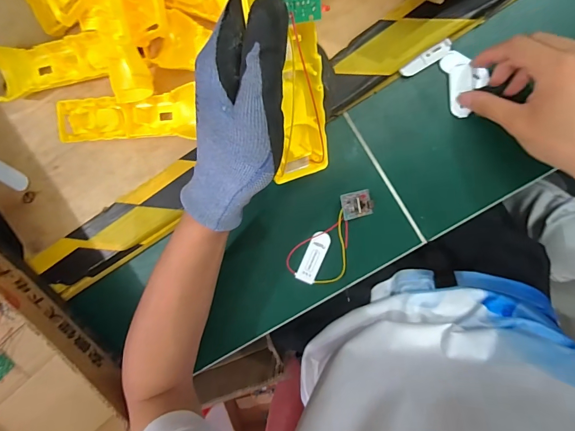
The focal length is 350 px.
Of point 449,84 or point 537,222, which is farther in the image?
point 537,222

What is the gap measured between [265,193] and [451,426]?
27.2 centimetres

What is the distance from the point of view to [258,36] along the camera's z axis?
0.585 feet

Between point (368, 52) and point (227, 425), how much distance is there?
4.098 ft

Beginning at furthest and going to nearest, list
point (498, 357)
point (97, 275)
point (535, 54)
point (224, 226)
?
point (97, 275)
point (498, 357)
point (535, 54)
point (224, 226)

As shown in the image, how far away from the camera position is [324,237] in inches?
14.73

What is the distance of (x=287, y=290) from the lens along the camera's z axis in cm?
39.3

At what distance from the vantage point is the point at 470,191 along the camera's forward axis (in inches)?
14.29

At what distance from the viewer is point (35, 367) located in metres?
0.418

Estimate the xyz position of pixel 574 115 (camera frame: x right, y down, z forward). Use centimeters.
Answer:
(21.4, -7.5, 26.7)

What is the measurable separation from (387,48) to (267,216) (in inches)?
7.95

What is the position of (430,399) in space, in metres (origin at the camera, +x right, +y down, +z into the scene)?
(0.135, 0.173, 0.334)

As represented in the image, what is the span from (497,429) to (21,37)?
58.1 cm

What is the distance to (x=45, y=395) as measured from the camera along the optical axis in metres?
0.428

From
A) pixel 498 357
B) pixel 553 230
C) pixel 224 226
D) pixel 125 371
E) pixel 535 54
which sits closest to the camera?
pixel 224 226

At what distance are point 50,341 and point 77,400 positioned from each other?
6.80 inches

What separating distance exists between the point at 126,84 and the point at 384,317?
390 millimetres

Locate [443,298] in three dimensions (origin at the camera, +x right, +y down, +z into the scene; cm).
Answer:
(19.1, 10.2, 43.4)

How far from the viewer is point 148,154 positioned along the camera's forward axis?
368mm

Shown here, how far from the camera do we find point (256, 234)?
38.6cm

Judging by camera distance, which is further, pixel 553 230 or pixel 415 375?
pixel 553 230

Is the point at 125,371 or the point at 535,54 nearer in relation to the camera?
the point at 535,54

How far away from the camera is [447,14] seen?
33.4 cm
